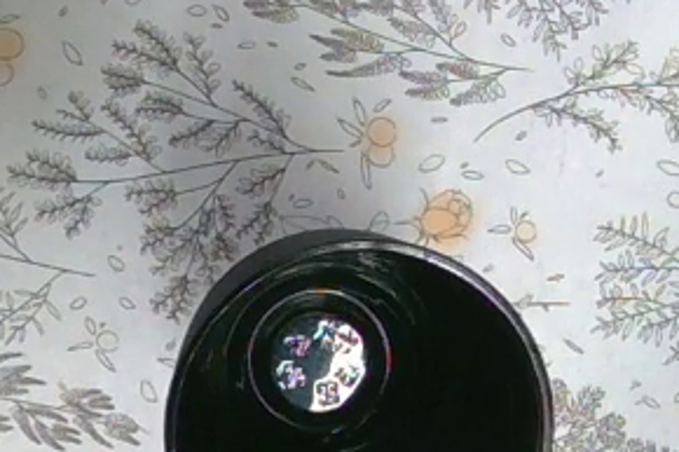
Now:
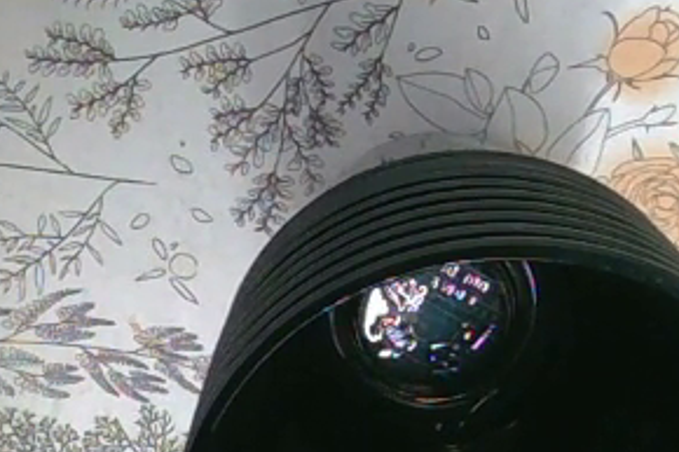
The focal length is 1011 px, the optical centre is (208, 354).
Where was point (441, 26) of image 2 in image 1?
[313, 186]
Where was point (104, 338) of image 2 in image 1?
[35, 395]
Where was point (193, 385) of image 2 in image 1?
[103, 437]
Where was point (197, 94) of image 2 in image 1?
[135, 213]
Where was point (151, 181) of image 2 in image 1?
[90, 273]
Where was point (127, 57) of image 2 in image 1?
[86, 180]
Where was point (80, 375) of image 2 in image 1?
[10, 425]
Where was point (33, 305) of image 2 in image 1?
out of view
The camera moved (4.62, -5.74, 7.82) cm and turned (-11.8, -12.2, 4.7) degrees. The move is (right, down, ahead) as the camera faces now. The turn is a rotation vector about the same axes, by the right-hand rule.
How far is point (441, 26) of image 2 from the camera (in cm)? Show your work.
Match in image 1: (313, 186)
Lens distortion: small
Without the rotation = (313, 186) rotated by (11.8, 12.2, -4.7) degrees = (528, -72)
Parallax in y = -72 - 26 = -98 px
Pixels from centre = -72 - 354 = -426 px
Depth = (focal length · move down - pixels from centre · move ahead) / parallax = (1011 · (-5.74) - (-426) · 7.82) / (-98) = (-5803.14 - (-3331.32)) / (-98) = -2471.82 / (-98) = 25.2 cm
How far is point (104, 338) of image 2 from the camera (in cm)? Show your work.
Match in image 1: (35, 395)
Lens distortion: small
Without the rotation = (35, 395) rotated by (11.8, 12.2, -4.7) degrees = (247, 191)
Parallax in y = 191 - 338 = -147 px
Pixels from centre = 191 - 354 = -163 px
Depth = (focal length · move down - pixels from centre · move ahead) / parallax = (1011 · (-5.74) - (-163) · 7.82) / (-147) = (-5803.14 - (-1274.66)) / (-147) = -4528.48 / (-147) = 30.8 cm
